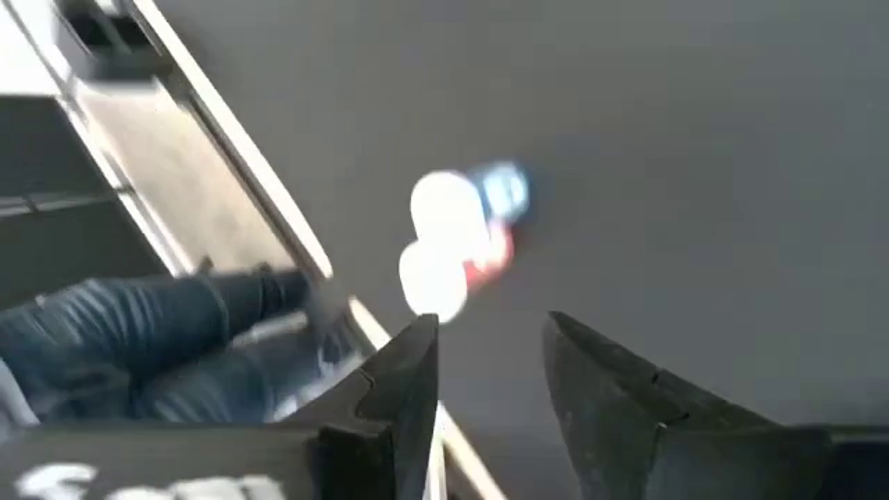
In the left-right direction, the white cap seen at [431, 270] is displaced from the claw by 17mm to the left.
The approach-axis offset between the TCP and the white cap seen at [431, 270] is 66mm.
